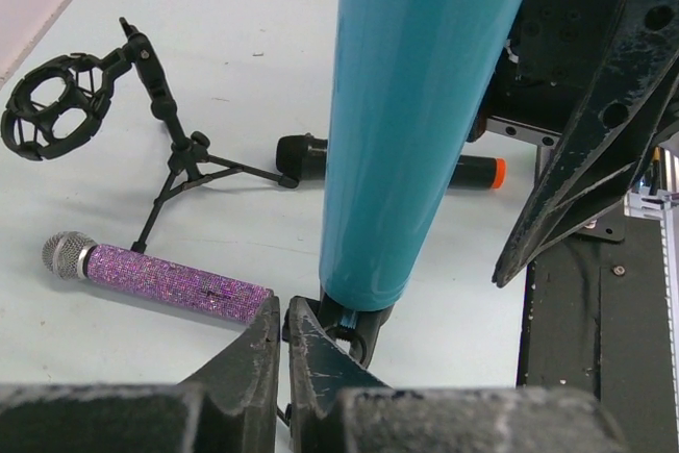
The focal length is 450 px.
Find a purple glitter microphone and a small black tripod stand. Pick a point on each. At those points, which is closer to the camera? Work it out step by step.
Purple glitter microphone: pixel (140, 275), depth ≈ 43.1 cm
Small black tripod stand: pixel (164, 106), depth ≈ 37.8 cm
Comparison: 37.8 < 43.1
Answer: small black tripod stand
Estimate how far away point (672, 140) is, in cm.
49.5
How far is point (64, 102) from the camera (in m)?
0.339
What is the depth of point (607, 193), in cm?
20.7
